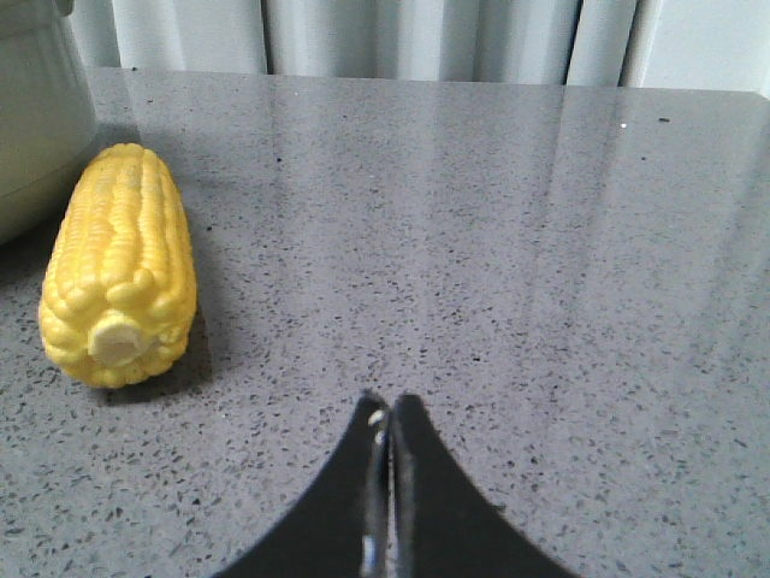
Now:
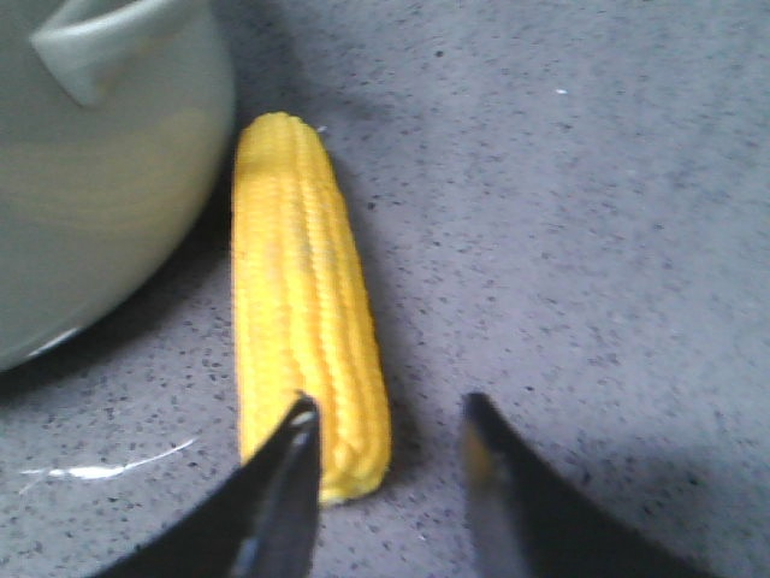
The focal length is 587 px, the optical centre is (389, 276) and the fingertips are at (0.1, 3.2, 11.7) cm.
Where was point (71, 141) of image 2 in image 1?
out of view
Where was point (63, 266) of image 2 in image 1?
out of view
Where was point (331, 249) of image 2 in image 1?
[160, 192]
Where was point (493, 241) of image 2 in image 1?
[313, 243]
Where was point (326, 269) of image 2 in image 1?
[153, 193]
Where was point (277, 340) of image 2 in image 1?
[93, 218]
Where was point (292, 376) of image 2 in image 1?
[102, 233]
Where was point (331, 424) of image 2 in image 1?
[134, 257]
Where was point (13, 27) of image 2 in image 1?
out of view
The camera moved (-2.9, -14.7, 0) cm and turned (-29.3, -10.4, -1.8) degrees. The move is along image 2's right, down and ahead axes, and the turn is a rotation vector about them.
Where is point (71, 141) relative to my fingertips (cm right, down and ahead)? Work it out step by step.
Same point in image 1: out of view, so can't triangulate
Depth ≈ 17.4 cm
Right of the camera ≈ -9.3 cm
Down from the camera ≈ -3.9 cm
Offset = (right, down, depth) − fingertips = (-9.3, -3.9, 17.4) − (0.1, 3.2, 11.7) = (-9.4, -7.1, 5.7) cm
Is that point where the fingertips would close? no
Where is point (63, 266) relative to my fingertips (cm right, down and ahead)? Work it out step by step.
Same point in image 1: out of view, so can't triangulate
Depth ≈ 19.5 cm
Right of the camera = (x − centre x) × depth ÷ focal length = (63 − 389) × 19.5 ÷ 587 = -10.8 cm
Down from the camera = (y − centre y) × depth ÷ focal length = (266 − 276) × 19.5 ÷ 587 = -0.3 cm
Offset = (right, down, depth) − fingertips = (-10.8, -0.3, 19.5) − (0.1, 3.2, 11.7) = (-10.9, -3.5, 7.8) cm
Is that point where the fingertips would close? no
